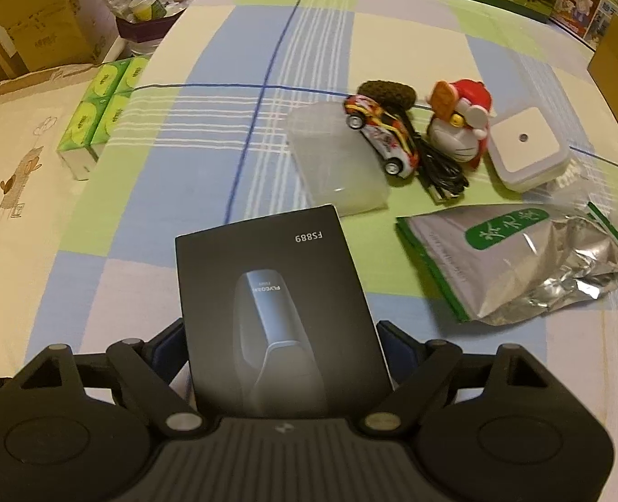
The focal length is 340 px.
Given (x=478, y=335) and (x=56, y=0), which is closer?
(x=478, y=335)

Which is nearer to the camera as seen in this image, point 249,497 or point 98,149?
point 249,497

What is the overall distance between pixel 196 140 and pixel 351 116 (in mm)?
119

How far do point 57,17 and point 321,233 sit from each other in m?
1.021

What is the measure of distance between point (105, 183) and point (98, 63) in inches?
35.23

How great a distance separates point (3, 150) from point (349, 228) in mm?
928

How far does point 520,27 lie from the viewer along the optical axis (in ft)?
1.233

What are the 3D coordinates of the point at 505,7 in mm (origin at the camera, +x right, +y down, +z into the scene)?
(349, -412, 395)

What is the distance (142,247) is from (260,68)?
0.641 feet

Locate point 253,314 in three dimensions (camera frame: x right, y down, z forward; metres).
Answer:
(-0.021, 0.024, 0.128)

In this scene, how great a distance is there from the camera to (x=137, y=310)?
0.586 ft

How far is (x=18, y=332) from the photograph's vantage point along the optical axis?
41.6cm

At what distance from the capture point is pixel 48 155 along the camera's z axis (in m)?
0.568

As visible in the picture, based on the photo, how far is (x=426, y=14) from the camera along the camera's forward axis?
0.349 metres

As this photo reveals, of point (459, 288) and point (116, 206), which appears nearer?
point (459, 288)

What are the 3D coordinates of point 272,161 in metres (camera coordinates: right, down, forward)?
(-0.025, -0.063, 0.231)

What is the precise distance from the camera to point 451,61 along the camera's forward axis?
0.303 m

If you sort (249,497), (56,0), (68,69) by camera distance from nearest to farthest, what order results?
(249,497)
(56,0)
(68,69)

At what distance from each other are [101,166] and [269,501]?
261 mm

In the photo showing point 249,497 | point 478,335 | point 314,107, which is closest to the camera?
point 249,497

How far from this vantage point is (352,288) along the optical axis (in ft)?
0.442

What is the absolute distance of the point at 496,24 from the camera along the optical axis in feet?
1.195

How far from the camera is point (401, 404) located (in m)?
0.067
